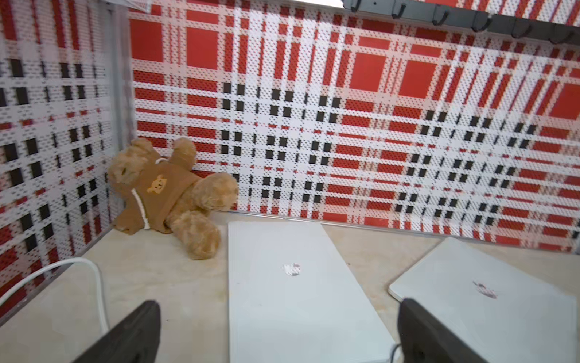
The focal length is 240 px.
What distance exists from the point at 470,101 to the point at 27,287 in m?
0.898

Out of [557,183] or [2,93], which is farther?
[557,183]

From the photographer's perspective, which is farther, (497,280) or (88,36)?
(497,280)

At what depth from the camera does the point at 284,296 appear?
371mm

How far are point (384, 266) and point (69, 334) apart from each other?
0.493 m

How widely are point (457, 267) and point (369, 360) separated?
0.303 metres

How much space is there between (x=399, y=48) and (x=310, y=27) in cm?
20.1

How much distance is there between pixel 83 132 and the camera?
44.5 cm

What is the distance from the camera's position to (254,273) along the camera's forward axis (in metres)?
0.402

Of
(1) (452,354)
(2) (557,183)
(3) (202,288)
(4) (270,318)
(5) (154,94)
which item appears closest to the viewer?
(1) (452,354)

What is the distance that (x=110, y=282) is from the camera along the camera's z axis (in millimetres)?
360

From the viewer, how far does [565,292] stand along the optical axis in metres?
0.480

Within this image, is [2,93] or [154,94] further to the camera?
[154,94]

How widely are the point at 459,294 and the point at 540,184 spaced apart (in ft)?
1.502

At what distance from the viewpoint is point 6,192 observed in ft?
1.048

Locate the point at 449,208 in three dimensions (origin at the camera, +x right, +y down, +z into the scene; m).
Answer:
(0.427, 0.067, 0.690)

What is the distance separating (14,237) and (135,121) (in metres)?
0.306

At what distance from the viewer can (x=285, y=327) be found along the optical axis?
325 mm

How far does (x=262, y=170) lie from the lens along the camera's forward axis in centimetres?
63.2

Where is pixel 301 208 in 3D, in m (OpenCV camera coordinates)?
(0.029, 0.069, 0.678)

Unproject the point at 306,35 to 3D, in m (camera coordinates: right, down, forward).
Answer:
(0.035, -0.295, 0.525)

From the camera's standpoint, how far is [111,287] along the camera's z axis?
35.1cm

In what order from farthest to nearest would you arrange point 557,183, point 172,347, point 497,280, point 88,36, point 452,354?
point 557,183 > point 497,280 > point 88,36 > point 172,347 > point 452,354
